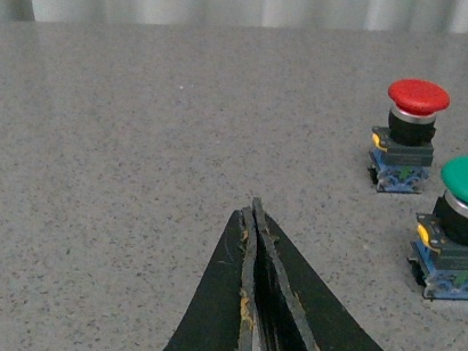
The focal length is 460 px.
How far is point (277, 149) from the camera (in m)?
0.372
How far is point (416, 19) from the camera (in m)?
0.624
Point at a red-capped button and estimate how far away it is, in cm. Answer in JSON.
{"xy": [420, 98], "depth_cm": 29.1}
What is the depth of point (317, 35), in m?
0.610
